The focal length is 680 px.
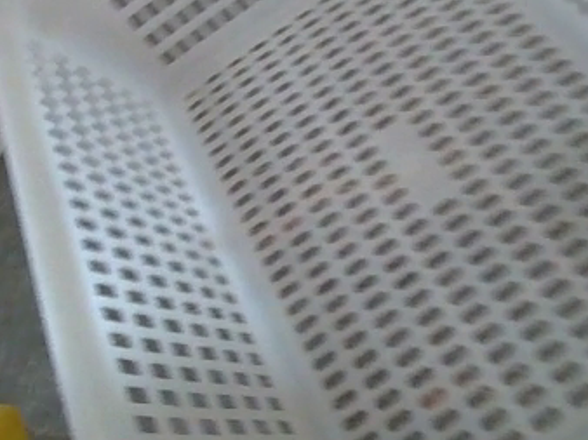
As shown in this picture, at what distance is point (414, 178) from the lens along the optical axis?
0.306 m

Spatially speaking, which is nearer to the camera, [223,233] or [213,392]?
[213,392]

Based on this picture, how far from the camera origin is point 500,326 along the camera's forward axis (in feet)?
0.875

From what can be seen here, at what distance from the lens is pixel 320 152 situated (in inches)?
13.20

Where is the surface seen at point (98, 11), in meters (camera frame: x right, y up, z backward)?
(-0.103, 0.110, -0.357)

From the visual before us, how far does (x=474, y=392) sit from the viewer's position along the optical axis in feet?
0.867

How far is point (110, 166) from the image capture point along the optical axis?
0.306m

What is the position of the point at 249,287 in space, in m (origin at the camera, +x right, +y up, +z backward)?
(-0.020, -0.031, -0.323)

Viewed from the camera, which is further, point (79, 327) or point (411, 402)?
point (411, 402)

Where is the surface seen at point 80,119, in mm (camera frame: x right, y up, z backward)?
(-97, 47, -315)

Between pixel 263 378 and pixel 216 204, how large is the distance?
98 mm

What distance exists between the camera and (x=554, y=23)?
12.12 inches

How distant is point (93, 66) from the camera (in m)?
0.356

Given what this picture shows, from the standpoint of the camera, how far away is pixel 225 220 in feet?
1.127

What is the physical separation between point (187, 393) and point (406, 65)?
0.190 m

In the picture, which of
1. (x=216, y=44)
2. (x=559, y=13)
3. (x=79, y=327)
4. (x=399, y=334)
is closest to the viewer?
(x=79, y=327)

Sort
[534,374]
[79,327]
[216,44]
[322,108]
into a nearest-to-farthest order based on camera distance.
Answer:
1. [79,327]
2. [534,374]
3. [322,108]
4. [216,44]

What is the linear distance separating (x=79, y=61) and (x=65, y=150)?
0.266ft

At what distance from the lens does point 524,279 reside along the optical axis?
10.57 inches

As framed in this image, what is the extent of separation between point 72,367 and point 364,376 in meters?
0.120

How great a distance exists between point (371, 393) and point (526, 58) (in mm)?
167

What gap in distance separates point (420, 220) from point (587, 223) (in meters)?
0.070

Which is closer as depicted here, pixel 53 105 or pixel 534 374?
pixel 534 374
